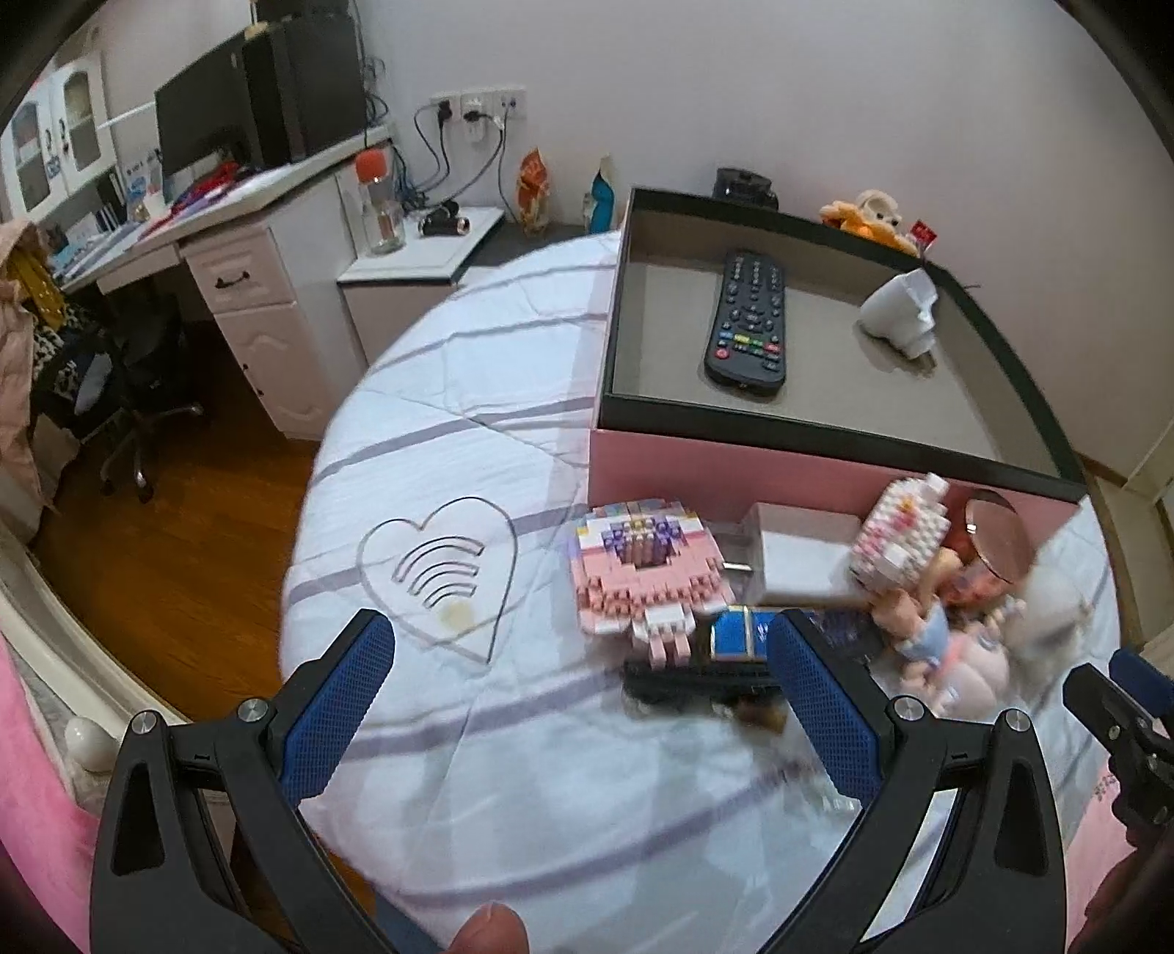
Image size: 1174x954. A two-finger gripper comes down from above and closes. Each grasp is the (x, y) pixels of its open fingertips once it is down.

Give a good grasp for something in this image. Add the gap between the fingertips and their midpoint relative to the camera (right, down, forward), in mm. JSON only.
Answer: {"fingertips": [[589, 318], [639, 324]], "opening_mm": 25, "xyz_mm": [19, -81, 216]}

